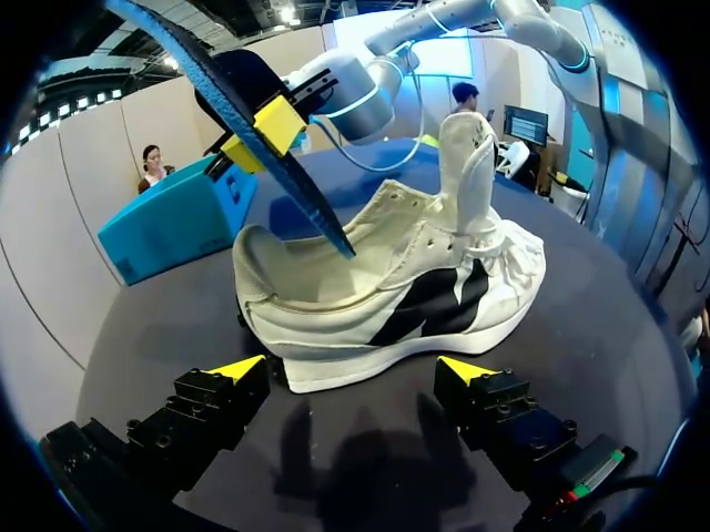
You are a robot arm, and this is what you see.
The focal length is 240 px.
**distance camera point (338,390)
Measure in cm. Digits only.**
16.8

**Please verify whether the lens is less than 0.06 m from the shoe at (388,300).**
no

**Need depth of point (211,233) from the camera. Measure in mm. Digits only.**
337

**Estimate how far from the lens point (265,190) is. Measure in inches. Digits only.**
22.7

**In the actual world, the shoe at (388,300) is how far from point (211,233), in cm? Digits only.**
34.0

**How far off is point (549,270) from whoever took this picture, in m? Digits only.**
0.226

